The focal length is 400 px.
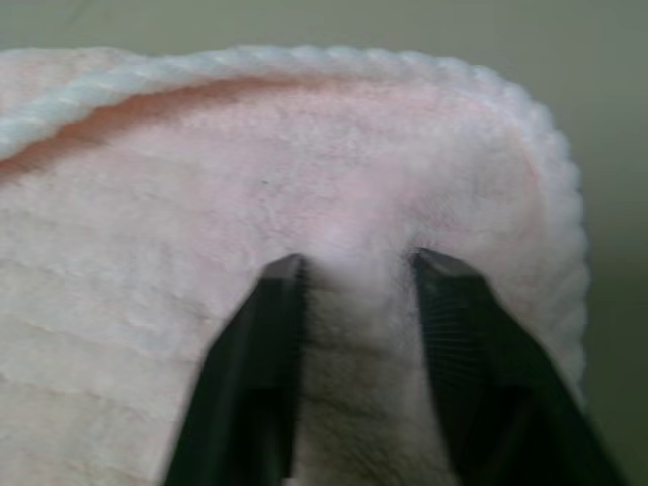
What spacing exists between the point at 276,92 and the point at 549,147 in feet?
0.247

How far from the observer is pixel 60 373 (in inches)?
3.45

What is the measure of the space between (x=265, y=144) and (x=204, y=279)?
42mm

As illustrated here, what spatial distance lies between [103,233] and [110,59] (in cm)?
6.5

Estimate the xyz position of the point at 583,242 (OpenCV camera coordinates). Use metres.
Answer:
(0.062, 0.000, 0.094)

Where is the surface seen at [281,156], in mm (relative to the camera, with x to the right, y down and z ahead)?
(-11, -24, 110)

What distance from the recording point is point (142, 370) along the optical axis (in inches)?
3.39

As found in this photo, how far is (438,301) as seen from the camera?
8.0 centimetres

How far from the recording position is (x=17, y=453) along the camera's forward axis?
84 mm

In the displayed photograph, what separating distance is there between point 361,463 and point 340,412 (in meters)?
0.010

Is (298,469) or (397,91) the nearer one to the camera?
(298,469)

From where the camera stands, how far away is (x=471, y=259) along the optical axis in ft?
0.316

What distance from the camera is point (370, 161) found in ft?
0.349

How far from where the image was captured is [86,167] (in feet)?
0.349

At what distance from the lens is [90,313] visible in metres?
0.093

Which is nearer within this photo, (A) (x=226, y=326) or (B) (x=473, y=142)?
(A) (x=226, y=326)

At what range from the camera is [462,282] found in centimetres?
7.6

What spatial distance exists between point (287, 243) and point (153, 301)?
34 mm

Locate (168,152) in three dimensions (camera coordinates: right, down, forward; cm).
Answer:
(-4.3, -2.5, 11.1)

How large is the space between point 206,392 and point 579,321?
0.267ft

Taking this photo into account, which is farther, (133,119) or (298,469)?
(133,119)
